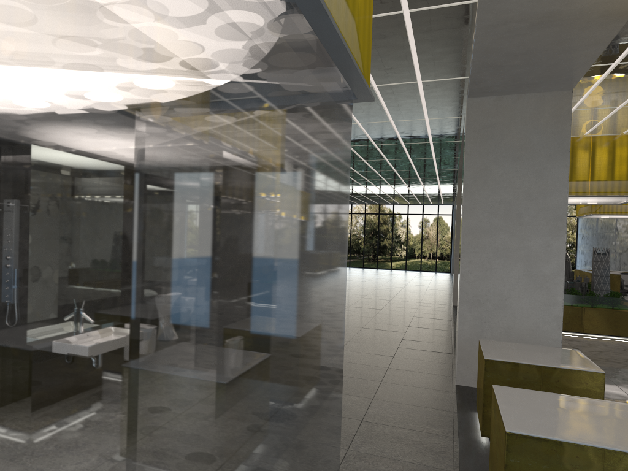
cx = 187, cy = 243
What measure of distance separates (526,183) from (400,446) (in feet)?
18.3

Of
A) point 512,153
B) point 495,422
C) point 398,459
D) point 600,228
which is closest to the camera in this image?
point 495,422

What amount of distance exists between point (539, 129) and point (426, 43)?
272cm

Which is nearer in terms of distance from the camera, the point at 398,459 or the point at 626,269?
the point at 398,459

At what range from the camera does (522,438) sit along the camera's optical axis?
4230 millimetres

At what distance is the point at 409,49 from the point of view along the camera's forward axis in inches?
348

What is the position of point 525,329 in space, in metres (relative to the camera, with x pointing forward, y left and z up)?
(9.34, -6.04, -1.53)

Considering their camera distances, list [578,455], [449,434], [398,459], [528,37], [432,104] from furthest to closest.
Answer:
[432,104]
[449,434]
[528,37]
[398,459]
[578,455]

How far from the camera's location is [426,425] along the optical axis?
7.61 metres

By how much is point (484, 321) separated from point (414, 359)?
2542 millimetres

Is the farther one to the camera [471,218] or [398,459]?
[471,218]

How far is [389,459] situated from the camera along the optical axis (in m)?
6.37

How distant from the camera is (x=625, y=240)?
1168 inches

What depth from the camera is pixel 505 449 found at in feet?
14.1

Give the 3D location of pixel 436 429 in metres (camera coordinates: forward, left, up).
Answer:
(7.45, -3.54, -2.65)

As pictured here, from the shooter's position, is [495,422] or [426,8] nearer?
[495,422]

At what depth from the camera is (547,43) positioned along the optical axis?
6.99 m

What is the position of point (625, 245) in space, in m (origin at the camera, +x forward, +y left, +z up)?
(29.73, -24.90, -0.09)

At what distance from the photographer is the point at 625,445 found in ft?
13.2

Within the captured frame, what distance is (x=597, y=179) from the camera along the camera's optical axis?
15190 mm

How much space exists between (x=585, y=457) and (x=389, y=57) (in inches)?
283

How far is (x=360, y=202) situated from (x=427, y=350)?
34573mm

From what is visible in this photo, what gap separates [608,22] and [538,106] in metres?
3.20
